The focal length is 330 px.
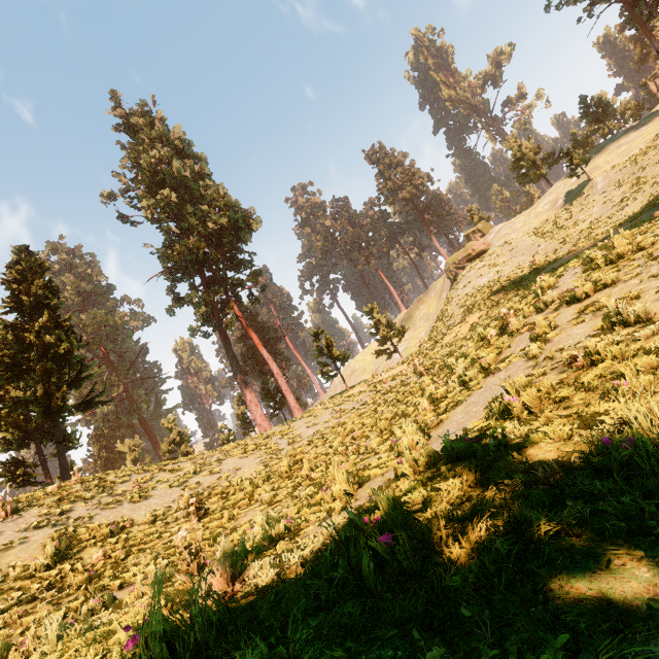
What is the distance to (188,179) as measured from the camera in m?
38.3

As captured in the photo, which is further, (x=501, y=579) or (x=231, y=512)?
(x=231, y=512)

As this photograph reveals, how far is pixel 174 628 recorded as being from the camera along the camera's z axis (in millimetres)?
2115

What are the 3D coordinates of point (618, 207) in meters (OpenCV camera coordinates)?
(20.31, -8.58, 23.17)

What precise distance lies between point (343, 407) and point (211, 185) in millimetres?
30072

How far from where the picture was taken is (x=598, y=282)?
298 inches

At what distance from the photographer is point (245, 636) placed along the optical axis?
2070 millimetres

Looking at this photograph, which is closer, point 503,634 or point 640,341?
point 503,634

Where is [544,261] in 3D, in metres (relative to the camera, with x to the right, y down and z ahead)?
(16.01, -5.11, 24.58)

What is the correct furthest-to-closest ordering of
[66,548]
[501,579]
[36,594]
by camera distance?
1. [66,548]
2. [36,594]
3. [501,579]

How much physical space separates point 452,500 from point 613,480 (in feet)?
3.85

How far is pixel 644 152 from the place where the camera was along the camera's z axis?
2448 cm

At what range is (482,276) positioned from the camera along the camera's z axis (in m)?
30.2

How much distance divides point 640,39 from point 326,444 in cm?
8678

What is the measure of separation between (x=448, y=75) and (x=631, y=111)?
43785mm

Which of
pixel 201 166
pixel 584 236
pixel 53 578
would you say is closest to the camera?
pixel 53 578

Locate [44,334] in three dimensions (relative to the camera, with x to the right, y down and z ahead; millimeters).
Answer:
(-17038, 277, 19719)

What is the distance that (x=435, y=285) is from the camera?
57.9 metres

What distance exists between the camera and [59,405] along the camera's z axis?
18.1 metres

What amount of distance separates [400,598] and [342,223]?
72.9 meters

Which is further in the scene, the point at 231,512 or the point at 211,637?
the point at 231,512

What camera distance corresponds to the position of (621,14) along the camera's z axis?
57.1 m

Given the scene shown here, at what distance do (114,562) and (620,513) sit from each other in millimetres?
10777
